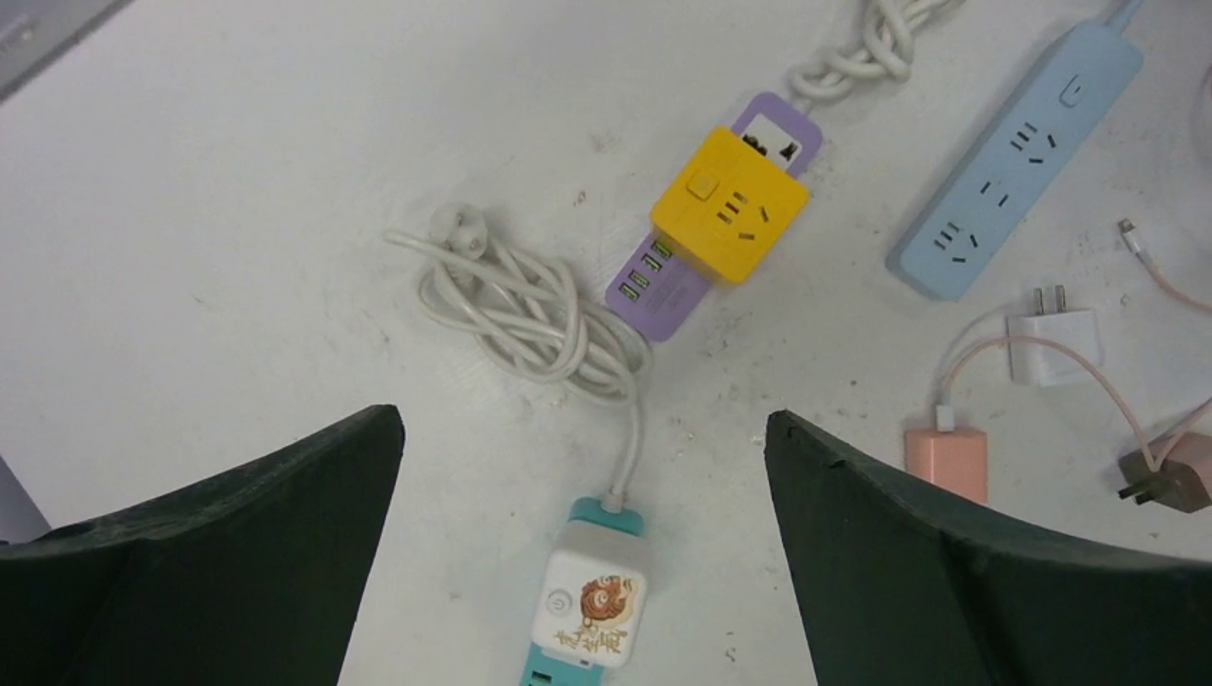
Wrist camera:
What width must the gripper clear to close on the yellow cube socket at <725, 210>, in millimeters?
58 mm

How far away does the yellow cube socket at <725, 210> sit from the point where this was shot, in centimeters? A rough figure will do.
31 cm

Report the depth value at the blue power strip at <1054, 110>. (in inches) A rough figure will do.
14 in

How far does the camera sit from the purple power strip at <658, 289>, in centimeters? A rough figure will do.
37 cm

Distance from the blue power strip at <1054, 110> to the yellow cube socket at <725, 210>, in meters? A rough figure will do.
0.21 m

